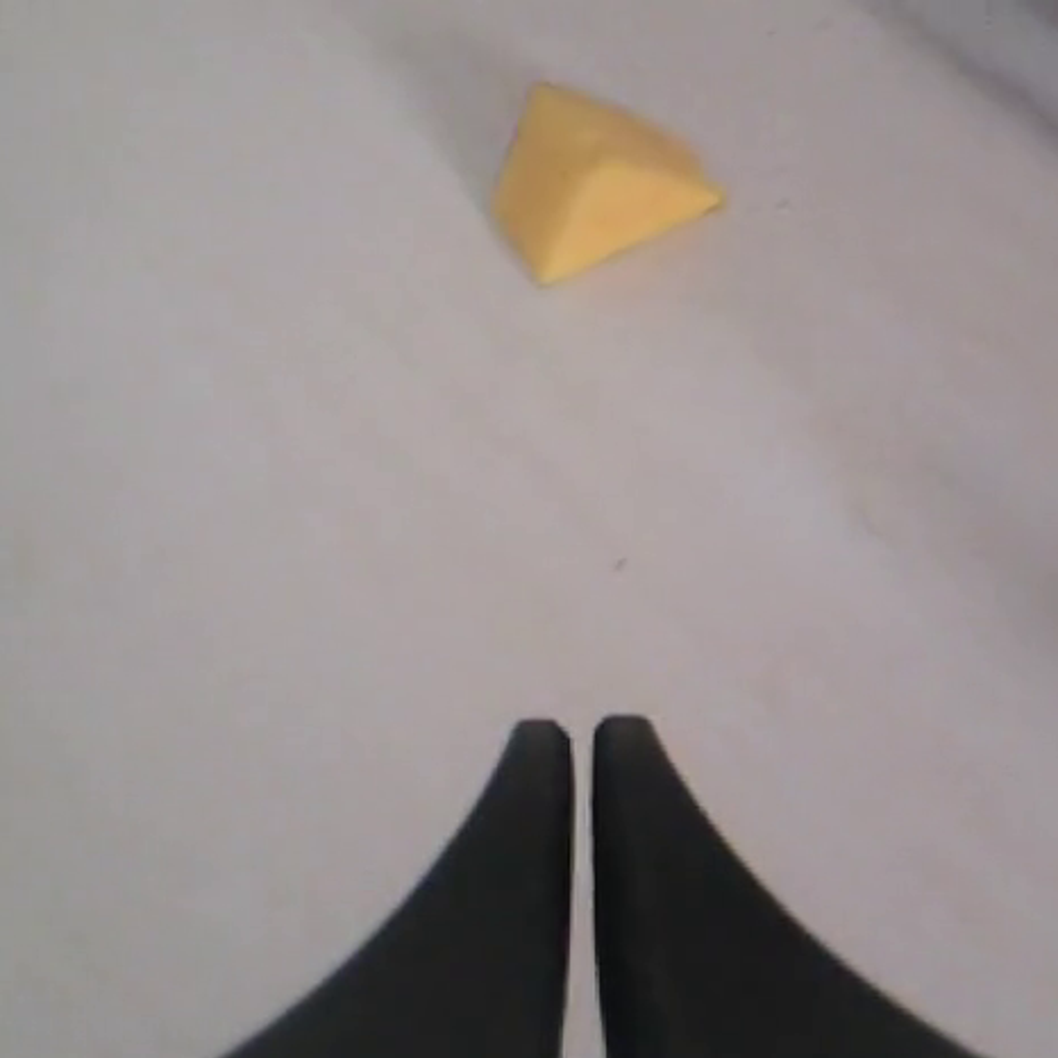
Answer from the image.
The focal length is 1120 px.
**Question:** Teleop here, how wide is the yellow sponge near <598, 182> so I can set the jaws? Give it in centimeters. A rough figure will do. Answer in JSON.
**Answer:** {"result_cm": 6}

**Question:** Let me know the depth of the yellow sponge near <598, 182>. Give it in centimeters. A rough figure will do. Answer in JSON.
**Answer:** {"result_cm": 31}

